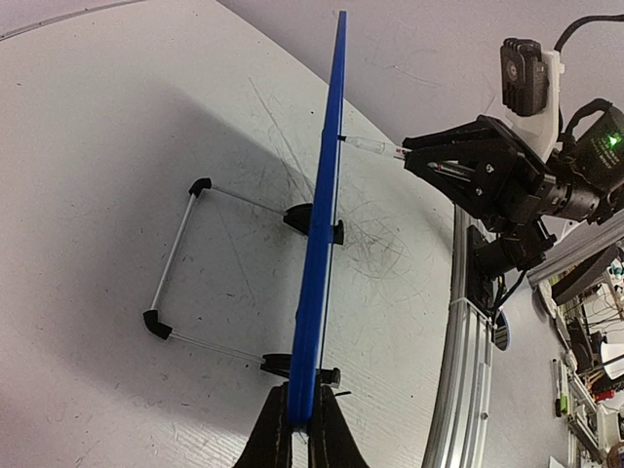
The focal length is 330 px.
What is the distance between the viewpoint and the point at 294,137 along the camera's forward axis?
45.2cm

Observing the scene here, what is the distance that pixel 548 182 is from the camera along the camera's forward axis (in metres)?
0.191

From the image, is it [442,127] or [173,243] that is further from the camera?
[442,127]

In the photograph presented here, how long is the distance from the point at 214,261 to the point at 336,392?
16.7cm

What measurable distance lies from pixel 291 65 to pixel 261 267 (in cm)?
42.5

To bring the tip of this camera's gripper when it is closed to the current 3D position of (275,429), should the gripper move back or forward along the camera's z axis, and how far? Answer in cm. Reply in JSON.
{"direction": "back", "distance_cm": 2.6}

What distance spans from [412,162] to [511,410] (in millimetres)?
489

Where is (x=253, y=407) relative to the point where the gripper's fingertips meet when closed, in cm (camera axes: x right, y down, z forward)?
(-4.0, 9.2, 14.5)

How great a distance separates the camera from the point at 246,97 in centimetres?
43.8

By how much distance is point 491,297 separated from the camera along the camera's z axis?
51.5 centimetres

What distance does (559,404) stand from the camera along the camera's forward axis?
0.528 m

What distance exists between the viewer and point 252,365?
25.7 cm

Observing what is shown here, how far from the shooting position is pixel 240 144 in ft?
1.257

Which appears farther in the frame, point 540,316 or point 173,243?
point 540,316

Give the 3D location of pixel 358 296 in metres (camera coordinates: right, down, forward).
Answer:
(0.062, 0.078, 0.366)

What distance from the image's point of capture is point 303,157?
17.34 inches

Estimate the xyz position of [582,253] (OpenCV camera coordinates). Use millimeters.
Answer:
(688, 62, 616)

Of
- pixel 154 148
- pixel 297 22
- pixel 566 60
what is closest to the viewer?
pixel 154 148

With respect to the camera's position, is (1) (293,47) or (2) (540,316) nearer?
(1) (293,47)

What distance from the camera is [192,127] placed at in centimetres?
35.4

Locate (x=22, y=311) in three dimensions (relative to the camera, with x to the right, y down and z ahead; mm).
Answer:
(-200, 60, 173)

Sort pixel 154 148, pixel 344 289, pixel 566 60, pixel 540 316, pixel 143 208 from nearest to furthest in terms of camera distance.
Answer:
pixel 143 208, pixel 154 148, pixel 344 289, pixel 566 60, pixel 540 316

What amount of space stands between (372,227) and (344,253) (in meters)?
0.079

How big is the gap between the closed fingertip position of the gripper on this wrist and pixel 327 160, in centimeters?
7.8

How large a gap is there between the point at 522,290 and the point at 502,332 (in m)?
0.262

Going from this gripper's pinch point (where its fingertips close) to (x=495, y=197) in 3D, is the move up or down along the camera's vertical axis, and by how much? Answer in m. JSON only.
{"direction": "up", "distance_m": 0.075}

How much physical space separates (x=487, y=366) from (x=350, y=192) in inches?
13.24
